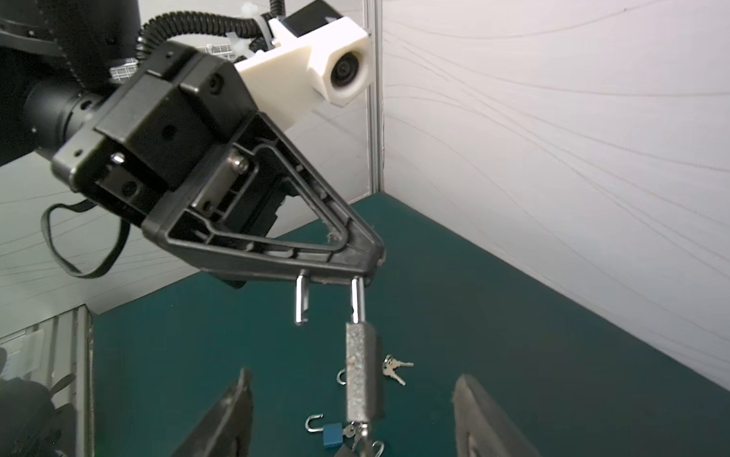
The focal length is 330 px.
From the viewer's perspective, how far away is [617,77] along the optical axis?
446 mm

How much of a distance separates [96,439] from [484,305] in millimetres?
610

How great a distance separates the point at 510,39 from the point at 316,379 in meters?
0.593

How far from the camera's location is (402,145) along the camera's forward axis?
0.840 metres

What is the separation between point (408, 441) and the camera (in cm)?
42.9

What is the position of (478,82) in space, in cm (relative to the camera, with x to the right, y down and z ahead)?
(21.2, -25.7, 60.9)

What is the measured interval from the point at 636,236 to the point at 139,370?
784 millimetres

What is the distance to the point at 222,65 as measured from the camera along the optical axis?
0.117m

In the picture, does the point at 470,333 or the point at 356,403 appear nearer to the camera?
the point at 356,403

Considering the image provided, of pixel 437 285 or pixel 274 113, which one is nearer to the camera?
pixel 274 113

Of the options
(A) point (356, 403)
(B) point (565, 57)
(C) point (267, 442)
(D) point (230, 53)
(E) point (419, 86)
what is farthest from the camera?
(E) point (419, 86)

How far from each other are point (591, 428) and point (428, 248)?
38.8 centimetres

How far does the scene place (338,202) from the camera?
13.0 centimetres

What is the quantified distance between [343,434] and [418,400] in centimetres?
11.0

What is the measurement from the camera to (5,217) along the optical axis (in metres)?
0.504

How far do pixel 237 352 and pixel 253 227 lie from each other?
462 millimetres

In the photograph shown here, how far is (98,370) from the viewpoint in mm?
519

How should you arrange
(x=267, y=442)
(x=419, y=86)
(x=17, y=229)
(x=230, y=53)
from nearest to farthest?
(x=230, y=53) → (x=267, y=442) → (x=17, y=229) → (x=419, y=86)

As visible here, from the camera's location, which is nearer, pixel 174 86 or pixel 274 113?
pixel 174 86

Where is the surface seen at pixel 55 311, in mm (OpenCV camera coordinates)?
(-579, 144, 601)

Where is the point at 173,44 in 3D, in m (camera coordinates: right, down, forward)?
(-0.073, -0.066, 0.119)

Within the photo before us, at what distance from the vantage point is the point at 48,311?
1.950 feet

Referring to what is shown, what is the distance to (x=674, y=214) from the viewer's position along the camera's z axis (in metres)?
0.456
